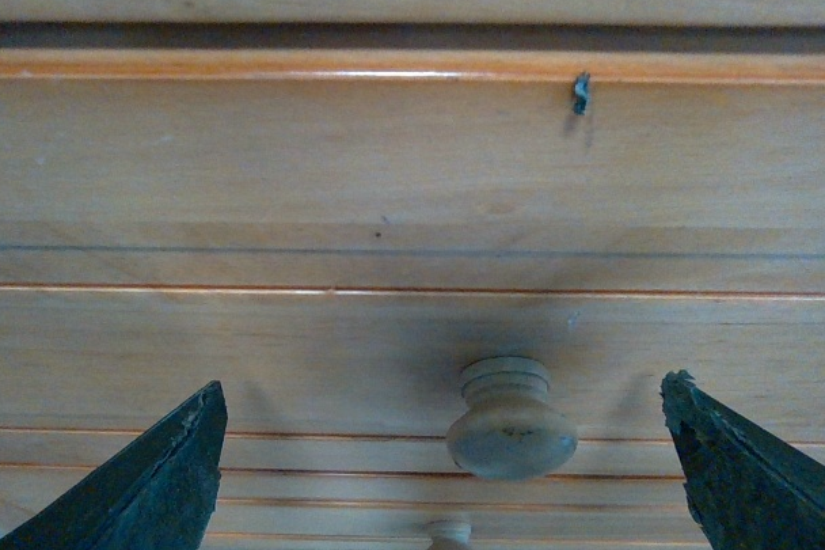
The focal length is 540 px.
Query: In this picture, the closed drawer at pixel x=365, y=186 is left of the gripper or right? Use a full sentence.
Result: To reach the closed drawer at pixel x=365, y=186, the hand has to go left.
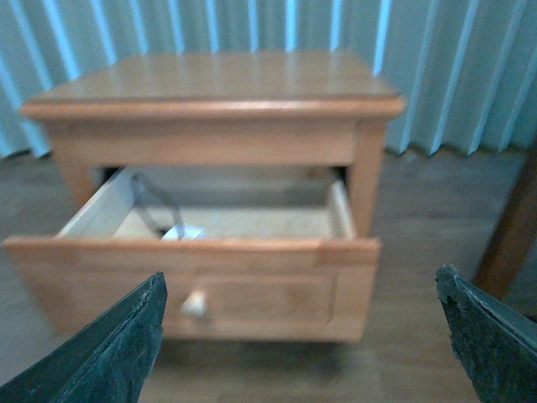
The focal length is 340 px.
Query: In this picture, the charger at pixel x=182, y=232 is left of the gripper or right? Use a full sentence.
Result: To reach the charger at pixel x=182, y=232, the hand has to go left.
